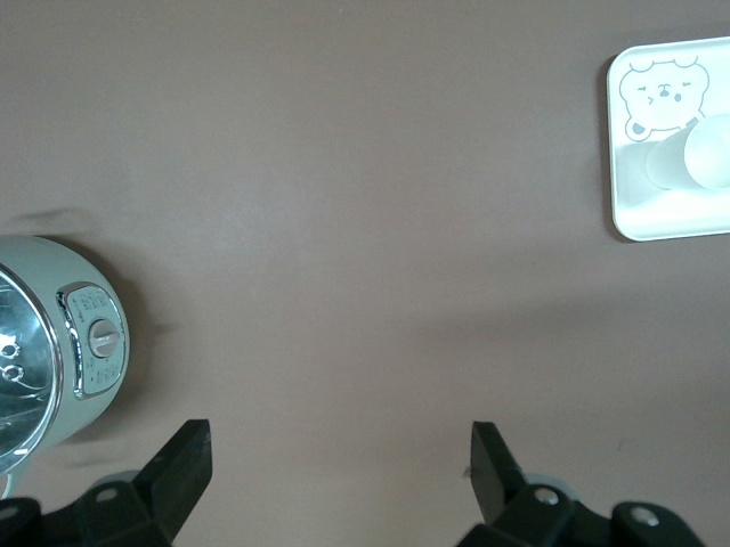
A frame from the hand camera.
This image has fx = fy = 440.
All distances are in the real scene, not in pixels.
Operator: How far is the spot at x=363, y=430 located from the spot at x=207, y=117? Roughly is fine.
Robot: Just about 17 in.
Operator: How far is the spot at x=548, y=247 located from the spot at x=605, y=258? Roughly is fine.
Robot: Just about 3 in.
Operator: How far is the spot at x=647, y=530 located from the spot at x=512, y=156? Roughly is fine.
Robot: Just about 19 in.
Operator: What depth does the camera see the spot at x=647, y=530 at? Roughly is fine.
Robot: Estimated at 4 in.
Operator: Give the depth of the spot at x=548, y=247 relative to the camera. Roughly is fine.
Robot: Looks like 21 in.
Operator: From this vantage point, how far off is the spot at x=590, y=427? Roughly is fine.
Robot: Looks like 22 in.
